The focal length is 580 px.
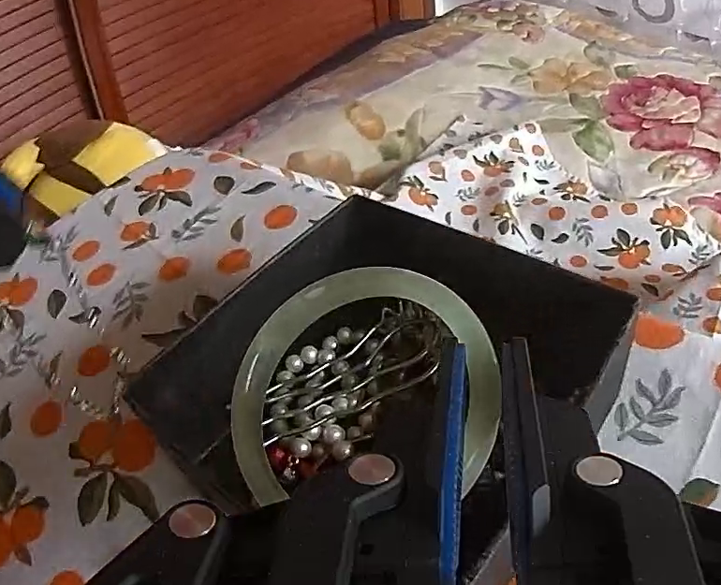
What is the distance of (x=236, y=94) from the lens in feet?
3.42

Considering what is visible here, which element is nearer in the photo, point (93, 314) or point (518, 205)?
point (93, 314)

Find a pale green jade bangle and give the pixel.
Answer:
(300,324)

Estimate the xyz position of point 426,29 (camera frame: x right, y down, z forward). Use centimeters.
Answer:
(13.1, -57.8, 117.6)

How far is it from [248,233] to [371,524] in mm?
273

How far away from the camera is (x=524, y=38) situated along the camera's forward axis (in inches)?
43.79

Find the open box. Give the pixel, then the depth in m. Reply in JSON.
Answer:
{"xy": [562, 324], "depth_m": 0.195}

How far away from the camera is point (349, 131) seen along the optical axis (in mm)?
845

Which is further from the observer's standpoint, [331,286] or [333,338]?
[333,338]

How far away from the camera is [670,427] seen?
19.5 cm

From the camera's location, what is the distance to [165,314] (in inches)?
11.57

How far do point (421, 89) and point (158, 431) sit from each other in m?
0.90

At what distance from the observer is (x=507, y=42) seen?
1101 mm

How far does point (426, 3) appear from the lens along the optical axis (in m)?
2.11

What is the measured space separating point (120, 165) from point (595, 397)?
0.56 meters

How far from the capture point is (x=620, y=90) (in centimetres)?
95.2

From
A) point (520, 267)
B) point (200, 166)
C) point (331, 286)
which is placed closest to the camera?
point (331, 286)

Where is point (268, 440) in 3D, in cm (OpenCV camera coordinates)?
(-3.6, 5.6, 21.4)

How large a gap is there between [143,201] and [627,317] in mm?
326
